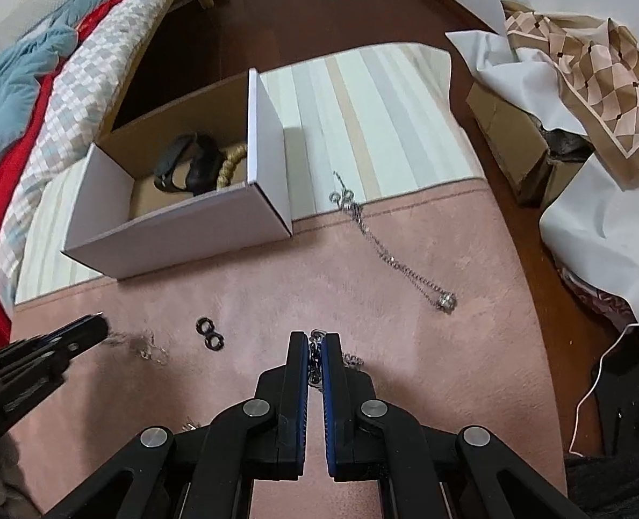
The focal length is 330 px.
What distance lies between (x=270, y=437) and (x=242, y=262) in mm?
185

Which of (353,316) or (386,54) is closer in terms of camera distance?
(353,316)

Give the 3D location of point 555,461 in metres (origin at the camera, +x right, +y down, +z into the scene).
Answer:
(0.149, 0.126, 0.138)

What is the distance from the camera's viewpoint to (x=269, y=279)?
0.231 meters

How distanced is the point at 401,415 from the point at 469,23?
136.0 centimetres

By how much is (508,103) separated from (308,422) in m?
0.674

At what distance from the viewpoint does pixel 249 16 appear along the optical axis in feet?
4.407

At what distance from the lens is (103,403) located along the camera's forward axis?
224 millimetres

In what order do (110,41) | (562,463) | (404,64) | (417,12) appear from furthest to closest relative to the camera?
(417,12) → (110,41) → (404,64) → (562,463)

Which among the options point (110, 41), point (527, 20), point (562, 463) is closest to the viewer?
point (562, 463)

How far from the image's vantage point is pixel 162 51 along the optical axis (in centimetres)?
144.2

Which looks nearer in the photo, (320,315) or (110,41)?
(320,315)

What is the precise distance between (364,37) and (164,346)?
4.053ft

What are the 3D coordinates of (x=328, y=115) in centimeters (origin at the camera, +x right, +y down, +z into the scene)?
(0.8, -13.1, 28.0)

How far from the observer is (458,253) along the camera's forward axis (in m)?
0.205

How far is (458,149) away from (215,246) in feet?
0.662

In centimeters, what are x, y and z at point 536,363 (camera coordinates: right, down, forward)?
(13.4, 6.4, 16.6)

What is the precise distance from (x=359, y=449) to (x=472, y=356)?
14.3 centimetres

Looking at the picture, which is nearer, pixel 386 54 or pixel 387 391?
pixel 387 391

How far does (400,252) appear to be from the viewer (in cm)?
21.5

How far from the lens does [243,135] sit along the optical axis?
28.5cm

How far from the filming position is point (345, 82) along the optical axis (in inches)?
11.61

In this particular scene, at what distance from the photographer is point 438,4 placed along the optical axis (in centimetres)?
104.4
